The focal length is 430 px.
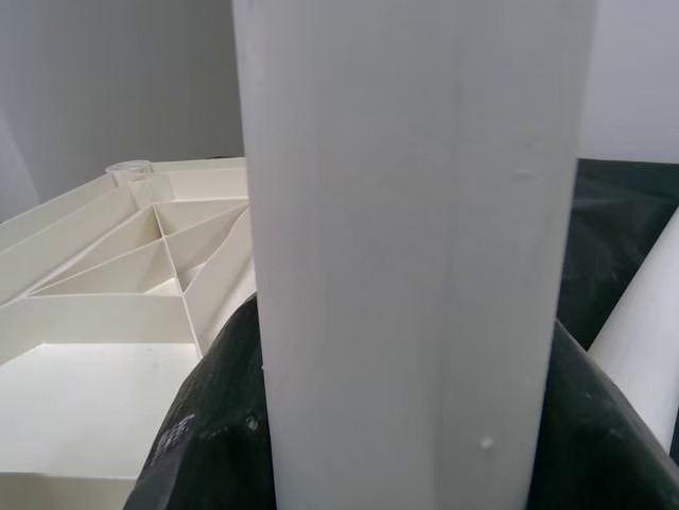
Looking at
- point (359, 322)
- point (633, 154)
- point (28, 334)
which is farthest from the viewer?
point (633, 154)

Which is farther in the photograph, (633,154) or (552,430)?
(633,154)

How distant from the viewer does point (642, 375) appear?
22.0 centimetres

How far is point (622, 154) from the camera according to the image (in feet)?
1.55

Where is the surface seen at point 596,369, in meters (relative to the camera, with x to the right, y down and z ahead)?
(0.038, 0.018, 0.063)

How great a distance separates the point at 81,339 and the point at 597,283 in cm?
37.7

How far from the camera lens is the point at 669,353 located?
23.9cm

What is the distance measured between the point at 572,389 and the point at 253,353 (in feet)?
0.15

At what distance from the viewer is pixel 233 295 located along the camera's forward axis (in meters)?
0.32

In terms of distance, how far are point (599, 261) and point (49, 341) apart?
1.403 ft

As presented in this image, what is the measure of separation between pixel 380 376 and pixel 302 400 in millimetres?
11

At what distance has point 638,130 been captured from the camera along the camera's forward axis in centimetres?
45.9

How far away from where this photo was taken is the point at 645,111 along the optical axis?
0.45 meters

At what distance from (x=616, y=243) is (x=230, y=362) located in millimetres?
432

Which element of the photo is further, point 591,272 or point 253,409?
point 591,272

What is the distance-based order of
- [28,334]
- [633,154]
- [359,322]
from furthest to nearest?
[633,154], [28,334], [359,322]

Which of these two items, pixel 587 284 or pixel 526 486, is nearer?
pixel 526 486

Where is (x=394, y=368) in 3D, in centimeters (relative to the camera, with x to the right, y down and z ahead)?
(0.7, 1.5, 5.5)

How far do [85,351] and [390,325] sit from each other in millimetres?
283

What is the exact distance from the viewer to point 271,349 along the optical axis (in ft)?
0.19

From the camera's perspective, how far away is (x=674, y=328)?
0.26 m

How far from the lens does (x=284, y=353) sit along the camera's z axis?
0.06m

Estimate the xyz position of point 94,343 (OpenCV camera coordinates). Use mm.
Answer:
(-161, 62, 280)
